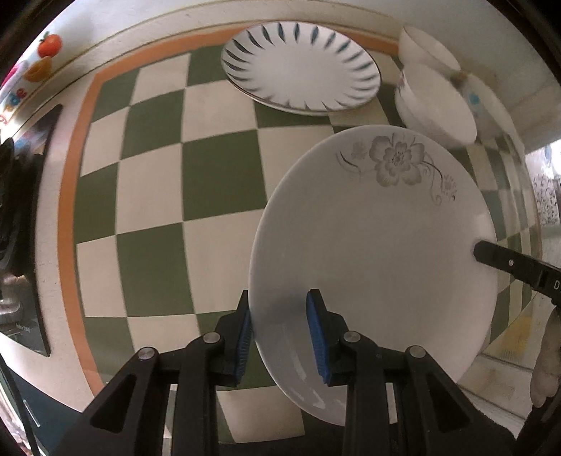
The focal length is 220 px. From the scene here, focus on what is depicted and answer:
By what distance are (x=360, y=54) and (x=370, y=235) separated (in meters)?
0.24

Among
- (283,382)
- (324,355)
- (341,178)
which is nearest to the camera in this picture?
(324,355)

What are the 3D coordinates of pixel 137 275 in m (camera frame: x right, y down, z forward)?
(-0.130, 0.042, 0.169)

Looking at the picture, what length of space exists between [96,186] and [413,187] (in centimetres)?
29.6

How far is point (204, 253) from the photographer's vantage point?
177 millimetres

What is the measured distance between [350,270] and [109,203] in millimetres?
227

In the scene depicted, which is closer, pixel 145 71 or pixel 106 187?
pixel 106 187

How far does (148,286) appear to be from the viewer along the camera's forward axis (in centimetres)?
16.8

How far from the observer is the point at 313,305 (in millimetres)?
99

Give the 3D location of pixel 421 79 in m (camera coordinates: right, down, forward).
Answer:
(0.164, -0.175, 0.176)

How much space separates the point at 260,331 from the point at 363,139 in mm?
123

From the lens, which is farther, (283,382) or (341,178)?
(341,178)

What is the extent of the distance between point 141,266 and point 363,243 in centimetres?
18.4

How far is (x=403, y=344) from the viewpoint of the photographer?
0.14m

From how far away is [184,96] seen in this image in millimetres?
195

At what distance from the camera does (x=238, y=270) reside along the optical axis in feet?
0.58

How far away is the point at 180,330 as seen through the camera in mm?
166

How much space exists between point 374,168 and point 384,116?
0.13 m

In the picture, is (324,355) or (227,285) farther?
(227,285)

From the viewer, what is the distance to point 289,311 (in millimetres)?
116

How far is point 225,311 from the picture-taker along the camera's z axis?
17.2cm

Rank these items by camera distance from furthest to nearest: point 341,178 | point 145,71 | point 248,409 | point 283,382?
point 145,71 > point 248,409 > point 341,178 > point 283,382

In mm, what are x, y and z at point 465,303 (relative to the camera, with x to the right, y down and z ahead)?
(156, 62, 131)
